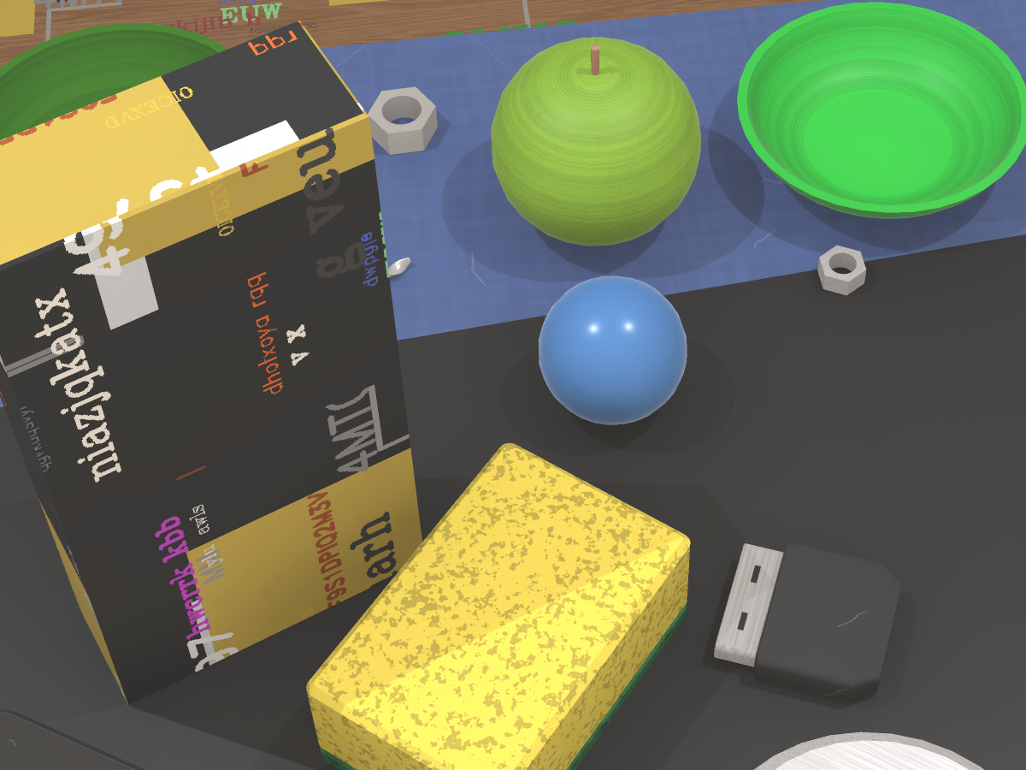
What distance is the ball seen at column 612, row 350 from the camera at? I need it in cm. Answer in JSON. -> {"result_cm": 60}
How much is the distance from the point at column 368, row 471 to the ball seen at column 612, row 350? I need it in cm. Answer in JSON. -> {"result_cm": 8}
Quick one: depth of the sponge seen at column 505, row 630? I need it in cm. Answer in JSON. -> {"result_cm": 55}
Between the nut seen at column 843, row 261 and the box seen at column 207, row 355, which is at greater depth? Answer in JSON. -> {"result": "nut"}
